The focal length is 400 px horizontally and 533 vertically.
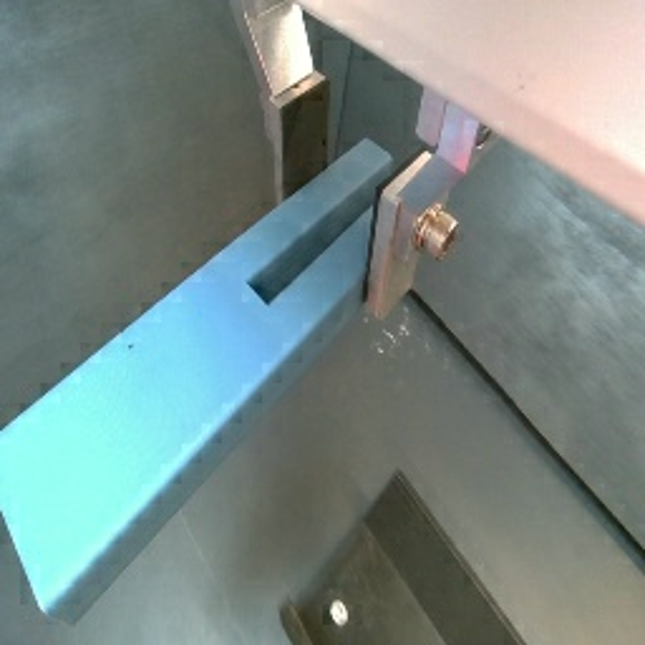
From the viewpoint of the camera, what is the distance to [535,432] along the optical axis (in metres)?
0.332

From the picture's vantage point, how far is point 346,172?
15.4 cm

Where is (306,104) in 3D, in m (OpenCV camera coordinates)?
(-0.003, -0.056, 0.133)

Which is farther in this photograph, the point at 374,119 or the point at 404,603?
the point at 374,119

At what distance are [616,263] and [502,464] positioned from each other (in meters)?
0.146

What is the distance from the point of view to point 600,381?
0.994 feet

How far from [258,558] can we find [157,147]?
0.258 metres

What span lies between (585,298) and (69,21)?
42.4cm

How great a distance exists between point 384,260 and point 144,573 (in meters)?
0.251

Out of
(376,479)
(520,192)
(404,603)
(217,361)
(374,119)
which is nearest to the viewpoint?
(217,361)

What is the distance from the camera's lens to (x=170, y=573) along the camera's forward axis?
0.272 metres

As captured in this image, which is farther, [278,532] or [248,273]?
[278,532]

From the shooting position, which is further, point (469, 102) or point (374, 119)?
point (374, 119)

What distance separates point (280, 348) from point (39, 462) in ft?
0.208

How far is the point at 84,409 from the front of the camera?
10.2 cm

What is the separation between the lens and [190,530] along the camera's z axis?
0.934ft

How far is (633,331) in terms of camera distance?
0.294 m

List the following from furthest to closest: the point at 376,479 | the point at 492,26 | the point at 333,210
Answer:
1. the point at 376,479
2. the point at 333,210
3. the point at 492,26

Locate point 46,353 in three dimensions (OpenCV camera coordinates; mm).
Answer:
(-211, 17, 307)

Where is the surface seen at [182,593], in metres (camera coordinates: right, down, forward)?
(-0.090, 0.137, 0.267)

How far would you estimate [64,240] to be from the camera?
30.3cm

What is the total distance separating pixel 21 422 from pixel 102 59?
0.923 ft

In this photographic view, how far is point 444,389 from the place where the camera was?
13.61 inches
